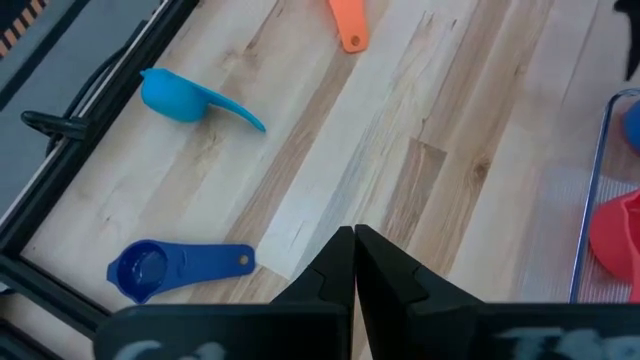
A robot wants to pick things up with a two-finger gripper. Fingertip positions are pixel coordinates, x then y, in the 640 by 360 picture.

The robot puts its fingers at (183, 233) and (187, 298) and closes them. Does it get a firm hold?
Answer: Yes

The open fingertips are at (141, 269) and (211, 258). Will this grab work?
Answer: No

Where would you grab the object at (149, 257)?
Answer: [[180, 232], [182, 300]]

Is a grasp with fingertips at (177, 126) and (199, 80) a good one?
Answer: Yes

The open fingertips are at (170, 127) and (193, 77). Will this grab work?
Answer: Yes

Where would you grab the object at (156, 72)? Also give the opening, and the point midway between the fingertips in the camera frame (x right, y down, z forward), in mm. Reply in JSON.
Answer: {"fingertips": [[185, 123], [195, 78]], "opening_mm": 53, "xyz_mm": [-138, -86, 337]}

